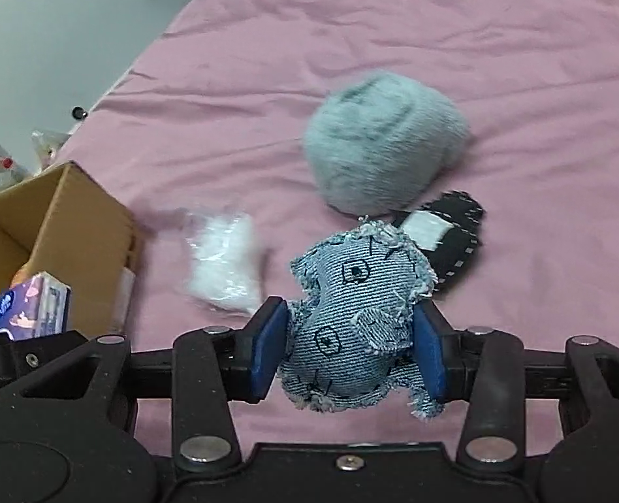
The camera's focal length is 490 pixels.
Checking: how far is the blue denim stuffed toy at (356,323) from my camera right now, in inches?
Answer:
Roughly 5.3 in.
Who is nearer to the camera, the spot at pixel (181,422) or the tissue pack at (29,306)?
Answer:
Should be the spot at pixel (181,422).
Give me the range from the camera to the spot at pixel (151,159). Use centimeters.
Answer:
About 45.8 cm.
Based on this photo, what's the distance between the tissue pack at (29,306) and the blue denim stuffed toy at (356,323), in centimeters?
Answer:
About 14.2 cm.
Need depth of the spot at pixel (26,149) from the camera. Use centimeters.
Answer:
It's 133.2 cm away.
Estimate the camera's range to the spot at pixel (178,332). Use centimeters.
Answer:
Depth: 32.8 cm.
